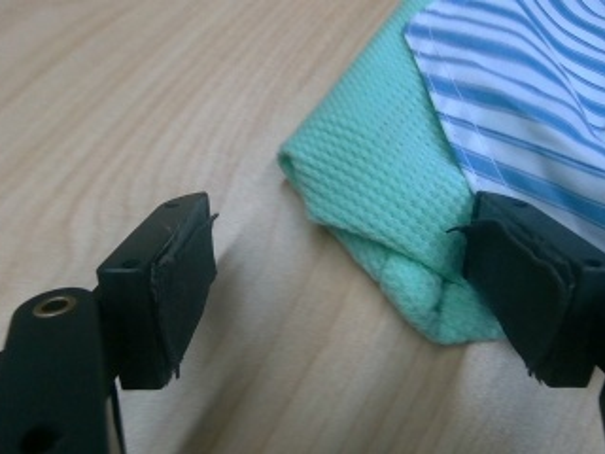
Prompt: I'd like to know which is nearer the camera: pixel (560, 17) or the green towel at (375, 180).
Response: green towel at (375, 180)

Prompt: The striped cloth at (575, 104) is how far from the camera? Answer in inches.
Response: 4.4

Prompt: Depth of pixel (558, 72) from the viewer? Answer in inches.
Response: 4.6

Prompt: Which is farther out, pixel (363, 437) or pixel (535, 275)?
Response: pixel (363, 437)

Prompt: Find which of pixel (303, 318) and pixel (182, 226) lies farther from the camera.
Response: pixel (303, 318)

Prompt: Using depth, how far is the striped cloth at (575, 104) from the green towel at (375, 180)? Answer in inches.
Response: 2.6

